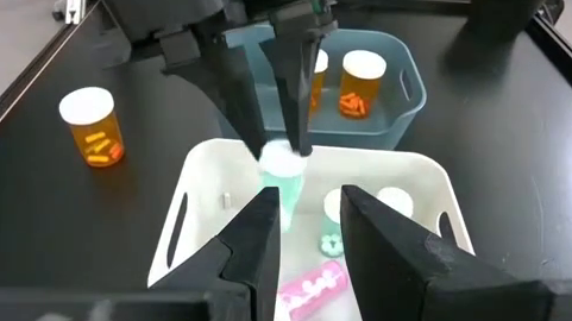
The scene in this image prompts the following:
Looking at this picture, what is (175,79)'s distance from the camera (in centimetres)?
48.0

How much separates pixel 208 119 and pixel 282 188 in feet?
0.737

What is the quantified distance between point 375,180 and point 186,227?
0.151m

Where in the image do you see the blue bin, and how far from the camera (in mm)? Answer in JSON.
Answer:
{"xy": [402, 70], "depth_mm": 403}

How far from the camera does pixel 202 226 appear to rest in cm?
32.1

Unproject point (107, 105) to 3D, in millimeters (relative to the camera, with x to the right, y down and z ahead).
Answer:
(-162, -50, 344)

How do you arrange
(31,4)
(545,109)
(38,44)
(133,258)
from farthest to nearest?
1. (31,4)
2. (38,44)
3. (545,109)
4. (133,258)

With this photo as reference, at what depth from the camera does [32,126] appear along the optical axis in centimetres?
41.0

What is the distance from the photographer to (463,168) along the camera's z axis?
15.64 inches

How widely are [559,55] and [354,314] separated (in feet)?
1.641

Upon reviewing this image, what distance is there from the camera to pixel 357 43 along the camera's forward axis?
0.428 meters

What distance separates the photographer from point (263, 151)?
0.760 ft

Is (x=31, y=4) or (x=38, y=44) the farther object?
(x=31, y=4)

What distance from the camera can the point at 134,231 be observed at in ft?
1.079

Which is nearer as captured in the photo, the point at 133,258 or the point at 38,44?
the point at 133,258

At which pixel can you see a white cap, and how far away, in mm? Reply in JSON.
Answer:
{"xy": [283, 157], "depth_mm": 226}

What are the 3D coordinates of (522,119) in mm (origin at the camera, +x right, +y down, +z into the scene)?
(280, -49, 454)

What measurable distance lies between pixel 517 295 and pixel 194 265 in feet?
0.150

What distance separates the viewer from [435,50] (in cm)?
55.5
